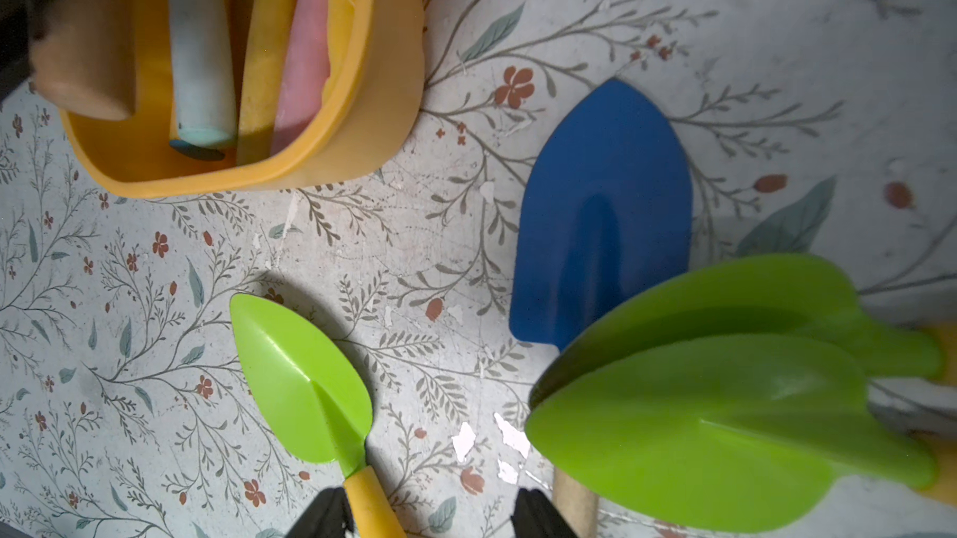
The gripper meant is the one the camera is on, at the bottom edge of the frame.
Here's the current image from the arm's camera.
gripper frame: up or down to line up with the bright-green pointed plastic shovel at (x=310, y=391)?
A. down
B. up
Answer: A
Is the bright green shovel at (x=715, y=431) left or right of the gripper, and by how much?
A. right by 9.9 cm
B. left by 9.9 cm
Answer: A
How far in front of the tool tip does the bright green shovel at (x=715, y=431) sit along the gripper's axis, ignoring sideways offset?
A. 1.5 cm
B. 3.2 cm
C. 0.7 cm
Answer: B
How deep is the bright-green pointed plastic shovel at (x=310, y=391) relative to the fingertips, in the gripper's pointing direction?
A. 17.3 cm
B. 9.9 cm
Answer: B
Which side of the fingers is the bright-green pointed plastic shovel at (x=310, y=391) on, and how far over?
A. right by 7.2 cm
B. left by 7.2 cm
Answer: B
